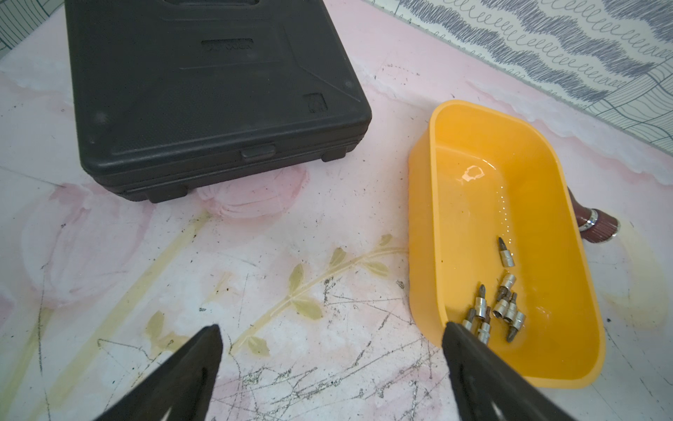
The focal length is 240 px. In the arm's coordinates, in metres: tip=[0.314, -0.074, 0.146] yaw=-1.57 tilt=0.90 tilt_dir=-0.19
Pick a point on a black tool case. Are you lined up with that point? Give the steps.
Black tool case: at (218, 91)
Where the gripper would land, going straight down: (298, 325)
Offset right in the image ~ -0.082 m
Offset up in the image ~ 0.163 m
Image right, in the arm's axes = (cos(yaw), sin(yaw)) = (cos(-1.57), sin(-1.57)) = (0.001, -1.000)
Image up, in the arm's axes = (-sin(yaw), cos(yaw)) = (1.000, 0.001)
Move = offset right * image right + offset up * image up = -0.082 * (0.001, -1.000) + 0.163 * (1.000, 0.001) = (0.163, 0.082) m
Goal = tip + move = (0.314, -0.074) + (0.163, 0.082) = (0.477, 0.008) m
Length of the move = sqrt(0.163**2 + 0.082**2) = 0.182 m
Lined up (within 0.02 m)? 0.182 >= 0.02, so no
